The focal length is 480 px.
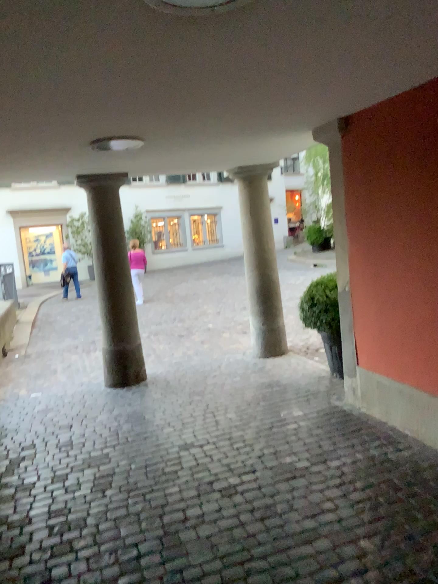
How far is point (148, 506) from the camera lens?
2.62m

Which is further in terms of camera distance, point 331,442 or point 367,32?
point 331,442

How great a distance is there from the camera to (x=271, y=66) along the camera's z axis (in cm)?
210

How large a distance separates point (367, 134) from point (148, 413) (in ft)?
9.20

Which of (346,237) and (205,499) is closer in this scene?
(205,499)

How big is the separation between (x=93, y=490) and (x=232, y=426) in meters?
1.17

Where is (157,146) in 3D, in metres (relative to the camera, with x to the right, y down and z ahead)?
(-0.46, -1.06, 3.67)

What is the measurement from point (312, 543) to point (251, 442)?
117 centimetres

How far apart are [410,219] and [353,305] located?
3.14 feet

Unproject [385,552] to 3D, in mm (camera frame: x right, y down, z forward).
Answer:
(715, 1137, 2064)

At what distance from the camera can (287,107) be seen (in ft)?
9.33

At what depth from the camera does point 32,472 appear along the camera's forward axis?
319cm

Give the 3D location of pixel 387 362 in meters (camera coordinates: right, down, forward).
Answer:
(1.17, 0.53, 3.32)

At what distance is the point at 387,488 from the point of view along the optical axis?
8.40 feet

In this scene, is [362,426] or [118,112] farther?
[362,426]

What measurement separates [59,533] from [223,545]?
858 millimetres

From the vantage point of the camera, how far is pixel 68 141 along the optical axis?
3.21 m

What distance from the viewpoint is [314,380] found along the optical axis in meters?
4.54

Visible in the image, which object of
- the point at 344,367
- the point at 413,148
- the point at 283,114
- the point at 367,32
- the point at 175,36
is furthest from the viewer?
the point at 344,367

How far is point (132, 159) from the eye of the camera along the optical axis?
4113 mm

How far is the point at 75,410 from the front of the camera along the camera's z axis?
14.4 ft

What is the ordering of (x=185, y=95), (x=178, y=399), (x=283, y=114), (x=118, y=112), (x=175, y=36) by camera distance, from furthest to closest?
(x=178, y=399) → (x=283, y=114) → (x=118, y=112) → (x=185, y=95) → (x=175, y=36)

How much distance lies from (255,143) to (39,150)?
5.66 ft
